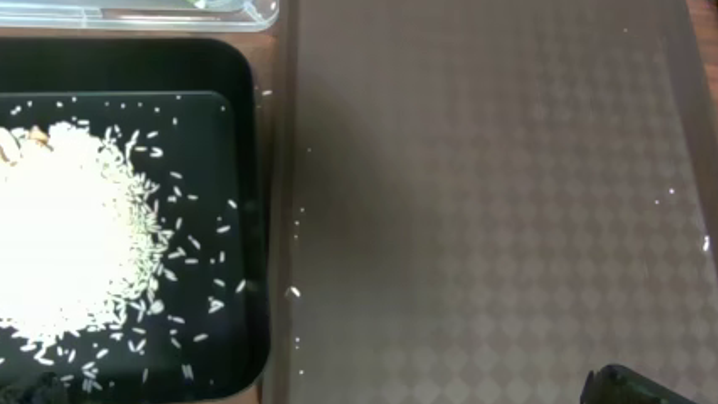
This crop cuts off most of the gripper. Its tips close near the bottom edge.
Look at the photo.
what sideways move puts the gripper in line with the rice scraps at (51, 229)?
=> 0.143 meters to the left
Need depth of the rice scraps at (51, 229) from the camera.
=> 0.285 meters
